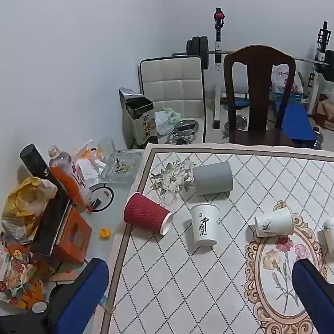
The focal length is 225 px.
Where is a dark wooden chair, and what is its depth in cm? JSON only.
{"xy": [258, 94], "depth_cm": 118.5}
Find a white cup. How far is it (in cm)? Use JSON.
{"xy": [273, 222], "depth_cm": 51.0}
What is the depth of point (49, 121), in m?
0.578
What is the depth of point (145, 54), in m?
1.309
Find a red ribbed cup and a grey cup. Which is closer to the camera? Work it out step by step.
Red ribbed cup: pixel (147, 214), depth ≈ 53.4 cm
Grey cup: pixel (213, 178), depth ≈ 59.0 cm
Compare the depths: 53.4 < 59.0
Closer to the camera: red ribbed cup
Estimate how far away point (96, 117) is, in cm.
87.0
